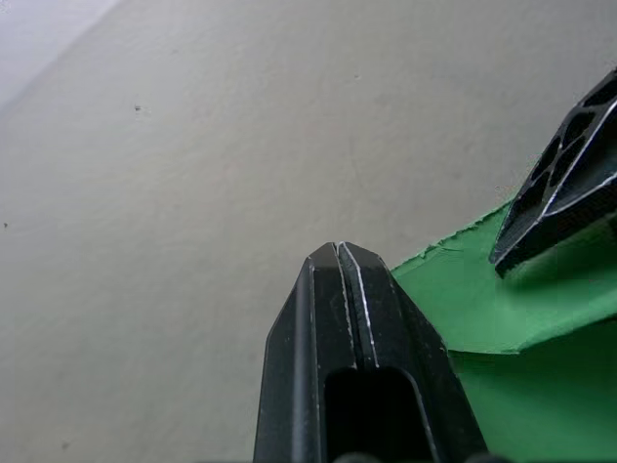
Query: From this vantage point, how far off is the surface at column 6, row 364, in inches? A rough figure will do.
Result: 4 inches.
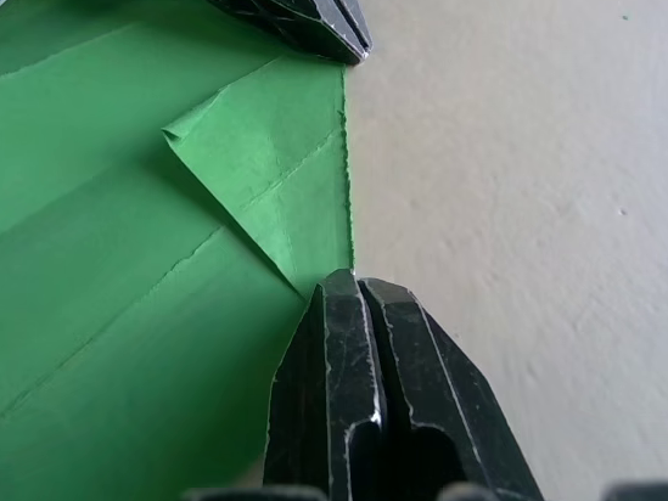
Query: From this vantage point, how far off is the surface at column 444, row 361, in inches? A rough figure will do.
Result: 3 inches.
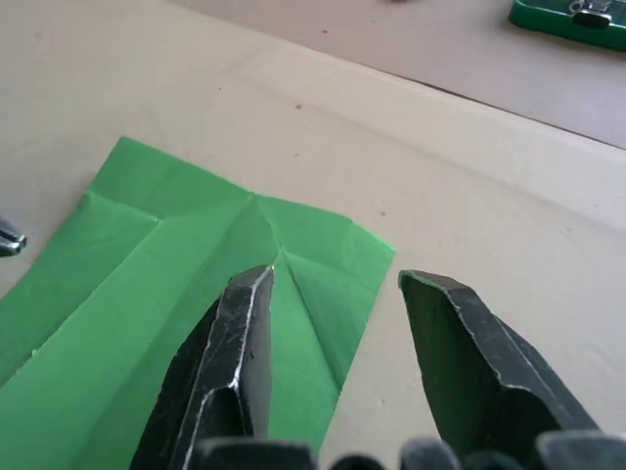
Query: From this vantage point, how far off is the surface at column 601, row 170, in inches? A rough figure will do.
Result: 7 inches.
